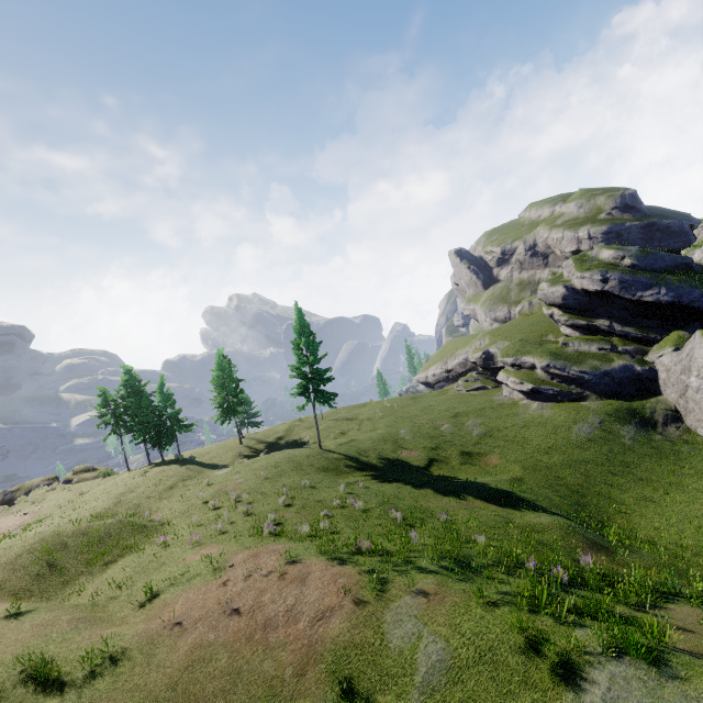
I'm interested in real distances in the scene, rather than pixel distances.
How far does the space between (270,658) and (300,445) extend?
109 feet

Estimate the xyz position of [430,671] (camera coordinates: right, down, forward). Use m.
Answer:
(2.01, 8.21, 9.01)

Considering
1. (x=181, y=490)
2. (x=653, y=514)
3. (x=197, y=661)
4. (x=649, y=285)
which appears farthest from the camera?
(x=649, y=285)

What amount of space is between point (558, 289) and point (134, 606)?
46.7 m

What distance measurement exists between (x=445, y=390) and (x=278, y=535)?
4043 centimetres

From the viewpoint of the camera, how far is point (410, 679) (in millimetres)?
9008

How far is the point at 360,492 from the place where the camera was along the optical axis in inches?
998

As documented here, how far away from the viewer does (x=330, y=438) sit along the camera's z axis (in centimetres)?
4338

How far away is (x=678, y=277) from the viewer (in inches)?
1350

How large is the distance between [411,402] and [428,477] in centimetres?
2254

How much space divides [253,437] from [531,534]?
40.2m

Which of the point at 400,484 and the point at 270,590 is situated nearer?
the point at 270,590

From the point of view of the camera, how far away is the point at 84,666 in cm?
1090

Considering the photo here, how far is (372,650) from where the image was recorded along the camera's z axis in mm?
9914

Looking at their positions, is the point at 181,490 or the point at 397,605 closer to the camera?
the point at 397,605

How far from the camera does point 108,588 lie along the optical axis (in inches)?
662

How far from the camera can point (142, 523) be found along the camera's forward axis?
922 inches

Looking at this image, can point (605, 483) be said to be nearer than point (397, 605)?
No

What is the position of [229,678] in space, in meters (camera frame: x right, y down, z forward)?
(-3.54, 9.44, 10.16)

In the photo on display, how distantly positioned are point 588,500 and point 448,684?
72.3 feet

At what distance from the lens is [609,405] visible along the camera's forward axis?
33906 millimetres

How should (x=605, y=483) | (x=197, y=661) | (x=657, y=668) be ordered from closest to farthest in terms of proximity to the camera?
(x=657, y=668), (x=197, y=661), (x=605, y=483)

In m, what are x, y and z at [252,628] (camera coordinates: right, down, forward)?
(-3.28, 9.15, 11.59)
